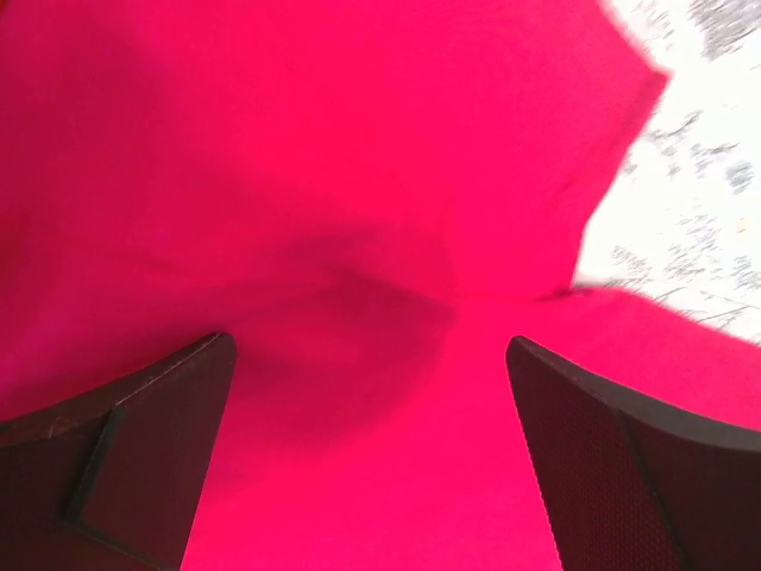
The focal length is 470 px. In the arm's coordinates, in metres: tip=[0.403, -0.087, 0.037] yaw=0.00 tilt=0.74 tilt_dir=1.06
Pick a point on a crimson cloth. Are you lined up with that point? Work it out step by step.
Crimson cloth: at (358, 187)
Spot straight below the gripper: (347, 329)
Error right in the picture ≈ 0.004 m
Error up in the picture ≈ 0.049 m
Picture right, in the arm's axes = (cos(yaw), sin(yaw)) = (cos(0.00), sin(0.00)) = (1.000, 0.000)
Picture up, in the arm's axes = (-sin(yaw), cos(yaw)) = (0.000, 1.000)
Move = error right × picture right + error up × picture up = 0.004 × (1.000, 0.000) + 0.049 × (0.000, 1.000) = (0.004, 0.049) m
New position = tip + move = (0.403, -0.087) + (0.004, 0.049) = (0.407, -0.038) m
Length of the move = √(0.004² + 0.049²) = 0.049 m
Lined up (within 0.02 m)? 0.049 ≥ 0.02, so no
